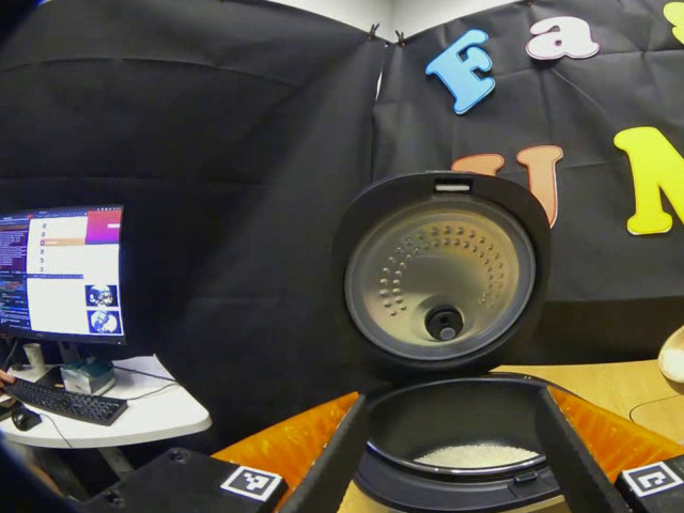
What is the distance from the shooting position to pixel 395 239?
30.1 cm

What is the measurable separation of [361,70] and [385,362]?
3.682 ft

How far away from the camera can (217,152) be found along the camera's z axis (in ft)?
2.813

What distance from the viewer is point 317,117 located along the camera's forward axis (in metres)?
0.990

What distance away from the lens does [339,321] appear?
1.078 ft

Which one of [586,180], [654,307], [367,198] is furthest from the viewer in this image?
[586,180]

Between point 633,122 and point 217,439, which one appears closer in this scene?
point 633,122

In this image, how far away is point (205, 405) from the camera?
851mm

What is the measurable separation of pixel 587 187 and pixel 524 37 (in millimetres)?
584

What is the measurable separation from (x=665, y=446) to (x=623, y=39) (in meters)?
1.030

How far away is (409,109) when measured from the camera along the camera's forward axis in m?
1.000

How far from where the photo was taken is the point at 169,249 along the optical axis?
0.829 meters

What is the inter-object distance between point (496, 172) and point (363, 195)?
0.680 metres

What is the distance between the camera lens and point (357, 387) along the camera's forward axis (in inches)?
39.41

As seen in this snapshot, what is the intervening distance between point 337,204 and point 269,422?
30.25 inches

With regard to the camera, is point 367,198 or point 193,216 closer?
point 367,198

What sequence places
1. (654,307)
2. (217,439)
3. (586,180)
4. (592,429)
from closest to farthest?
(592,429)
(654,307)
(586,180)
(217,439)

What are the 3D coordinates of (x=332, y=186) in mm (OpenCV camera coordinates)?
(-35, -237, 1016)

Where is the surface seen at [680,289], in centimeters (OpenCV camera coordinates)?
(69.6, 8.6, 44.4)

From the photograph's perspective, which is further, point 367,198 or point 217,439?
point 217,439

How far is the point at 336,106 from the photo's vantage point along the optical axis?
101.3 centimetres

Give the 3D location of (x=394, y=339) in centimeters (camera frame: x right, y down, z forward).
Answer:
(5.3, 10.0, 34.7)

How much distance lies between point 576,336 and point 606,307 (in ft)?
0.359
